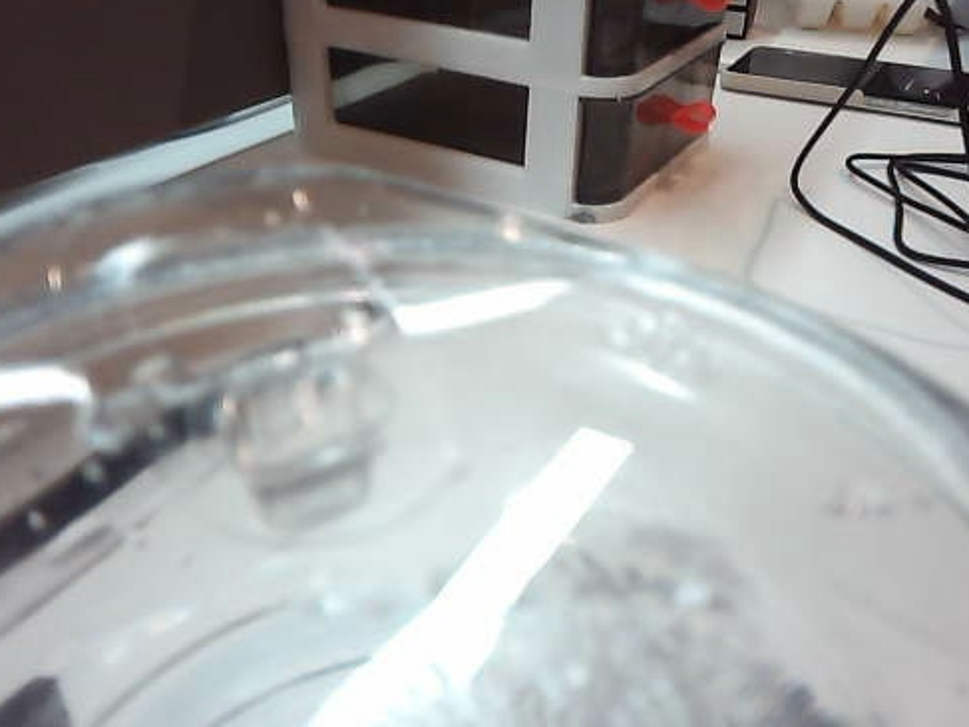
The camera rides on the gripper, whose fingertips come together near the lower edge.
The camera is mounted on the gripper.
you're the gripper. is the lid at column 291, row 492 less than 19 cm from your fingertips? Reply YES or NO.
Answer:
YES
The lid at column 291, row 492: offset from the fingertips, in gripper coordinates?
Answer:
4.3 cm left, then 5.8 cm down, then 11.0 cm forward
